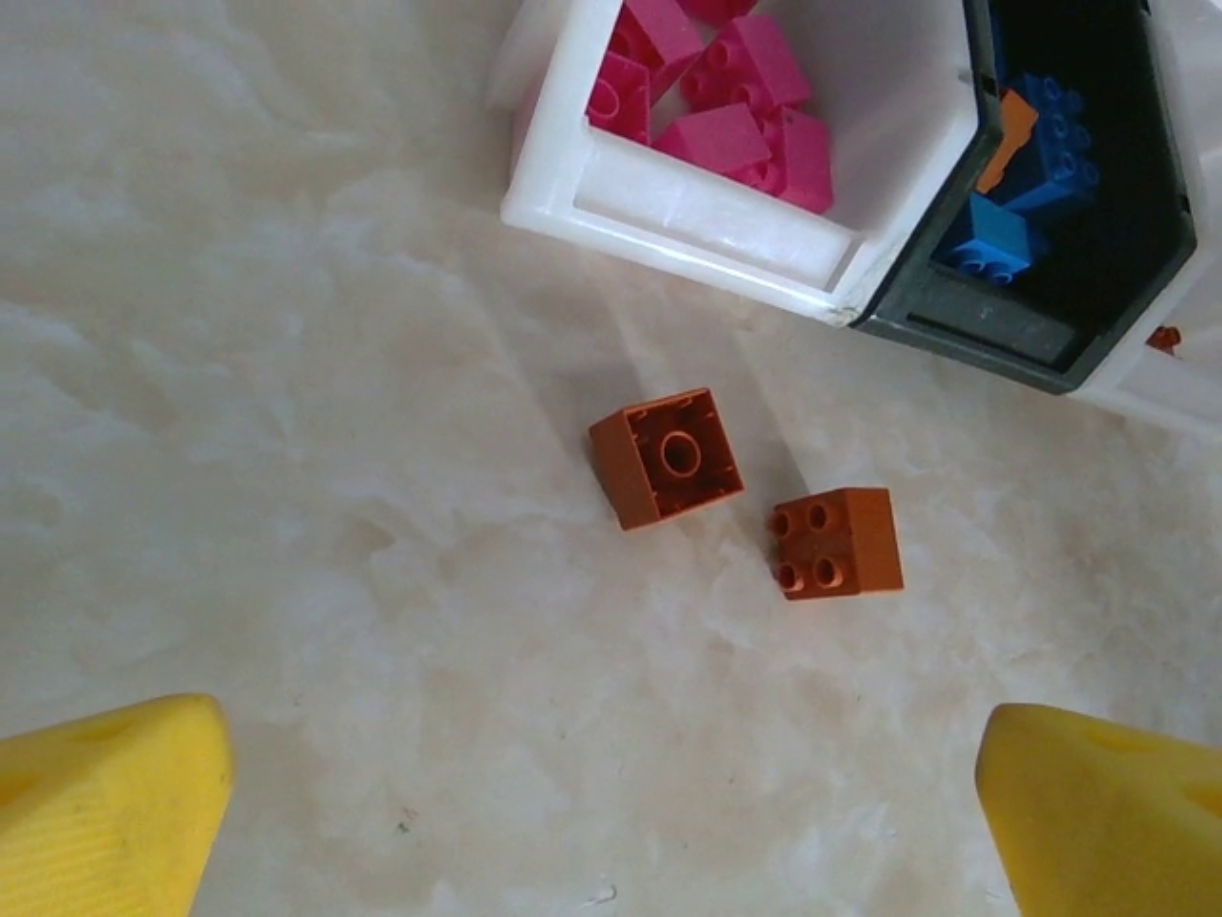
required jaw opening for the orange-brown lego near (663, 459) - 3.7 centimeters.
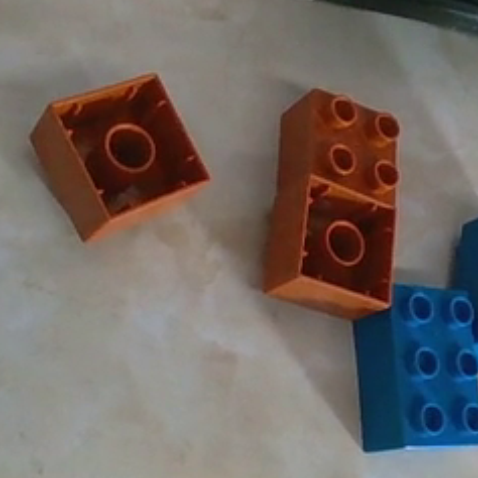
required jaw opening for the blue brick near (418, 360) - 3.6 centimeters.
